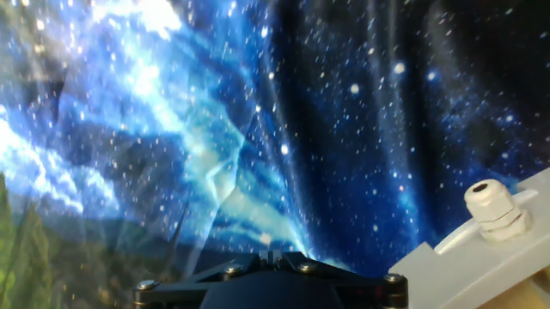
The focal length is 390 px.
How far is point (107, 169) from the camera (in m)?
0.423
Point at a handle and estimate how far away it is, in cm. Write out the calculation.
Pixel: (491, 206)
Edge pixels: (482, 181), (511, 237)
Size in pixels = √((511 - 482)² + (237 - 181)²) = 63 px
Real size ≈ 3.8 cm
Depth = focal length × real size / size in pixels = 390 × 3.8 / 63 = 23.5 cm
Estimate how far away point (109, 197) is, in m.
0.426
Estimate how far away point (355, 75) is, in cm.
39.9
